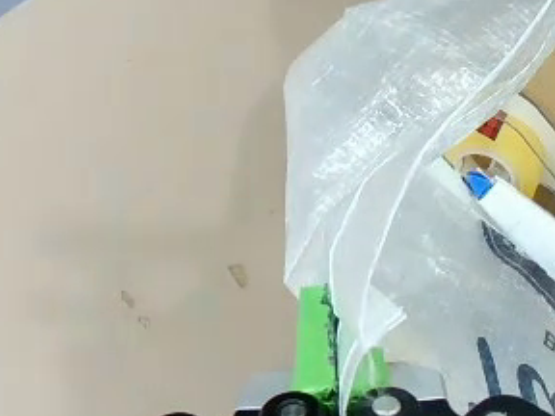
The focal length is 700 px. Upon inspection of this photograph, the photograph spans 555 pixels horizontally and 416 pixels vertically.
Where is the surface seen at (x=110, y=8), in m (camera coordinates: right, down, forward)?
(-0.094, -0.108, 0.370)

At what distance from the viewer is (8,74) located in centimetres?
36.9

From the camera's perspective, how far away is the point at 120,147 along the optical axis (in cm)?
36.5

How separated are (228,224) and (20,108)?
133mm

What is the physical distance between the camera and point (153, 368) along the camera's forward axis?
358 millimetres

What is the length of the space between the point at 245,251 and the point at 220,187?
3.5 centimetres

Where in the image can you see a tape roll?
(528, 156)

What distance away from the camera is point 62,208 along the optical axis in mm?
364

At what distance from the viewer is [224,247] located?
36.1 cm

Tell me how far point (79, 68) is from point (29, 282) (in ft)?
0.388

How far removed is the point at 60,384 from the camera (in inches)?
14.15

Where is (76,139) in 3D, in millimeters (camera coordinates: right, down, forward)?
(-109, -35, 366)

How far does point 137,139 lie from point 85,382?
0.132 m

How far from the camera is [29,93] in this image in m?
0.368

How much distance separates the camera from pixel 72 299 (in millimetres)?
362
